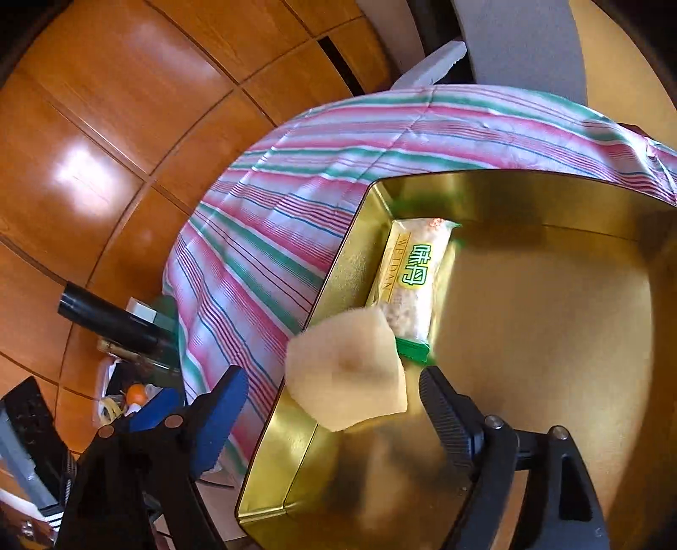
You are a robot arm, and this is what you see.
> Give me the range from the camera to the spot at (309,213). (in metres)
0.304 meters
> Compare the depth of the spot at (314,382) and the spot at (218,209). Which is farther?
The spot at (218,209)
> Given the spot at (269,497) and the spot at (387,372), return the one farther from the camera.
The spot at (269,497)
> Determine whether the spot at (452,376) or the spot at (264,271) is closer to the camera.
The spot at (452,376)
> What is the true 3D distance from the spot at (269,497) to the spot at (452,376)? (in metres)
0.153 meters
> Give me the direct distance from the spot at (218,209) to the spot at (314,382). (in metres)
0.487 meters
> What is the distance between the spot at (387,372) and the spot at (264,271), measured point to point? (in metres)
0.222 meters
